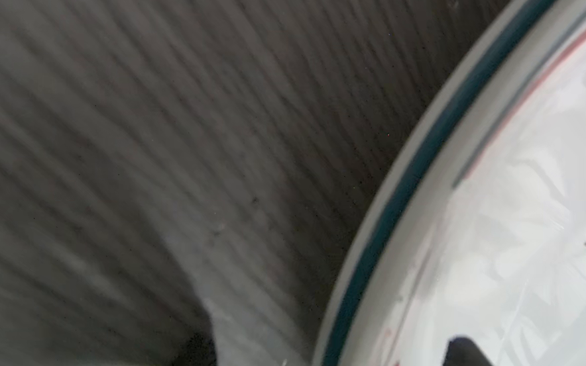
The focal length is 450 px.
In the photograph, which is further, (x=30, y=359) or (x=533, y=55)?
(x=30, y=359)

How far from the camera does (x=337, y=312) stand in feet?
0.26

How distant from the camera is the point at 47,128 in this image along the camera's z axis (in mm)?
66

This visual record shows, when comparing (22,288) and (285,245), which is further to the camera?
(285,245)

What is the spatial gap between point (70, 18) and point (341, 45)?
0.04 meters

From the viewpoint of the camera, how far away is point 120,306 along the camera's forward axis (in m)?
0.09

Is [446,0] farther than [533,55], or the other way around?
[446,0]

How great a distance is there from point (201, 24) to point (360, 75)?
0.03 meters

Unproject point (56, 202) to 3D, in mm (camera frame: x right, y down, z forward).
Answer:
(-36, 2, 72)

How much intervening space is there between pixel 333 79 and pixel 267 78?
0.53 inches

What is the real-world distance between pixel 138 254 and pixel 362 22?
0.184 feet

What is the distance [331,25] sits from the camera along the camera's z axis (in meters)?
0.08

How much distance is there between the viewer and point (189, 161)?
0.08m

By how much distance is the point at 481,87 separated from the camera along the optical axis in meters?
0.06

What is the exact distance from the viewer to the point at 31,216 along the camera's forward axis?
0.07 m

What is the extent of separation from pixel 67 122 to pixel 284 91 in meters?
0.03

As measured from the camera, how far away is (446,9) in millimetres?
85

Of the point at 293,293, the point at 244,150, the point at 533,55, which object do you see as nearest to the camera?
the point at 533,55

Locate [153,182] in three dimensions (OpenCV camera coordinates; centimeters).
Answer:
(-2.3, -0.1, 7.7)

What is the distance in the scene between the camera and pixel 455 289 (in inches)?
4.49

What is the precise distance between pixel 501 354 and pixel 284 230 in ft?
0.30

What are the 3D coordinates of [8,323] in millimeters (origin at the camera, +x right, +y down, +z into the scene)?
(-46, 21, 79)

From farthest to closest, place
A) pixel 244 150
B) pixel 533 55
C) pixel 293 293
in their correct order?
pixel 293 293 > pixel 244 150 > pixel 533 55
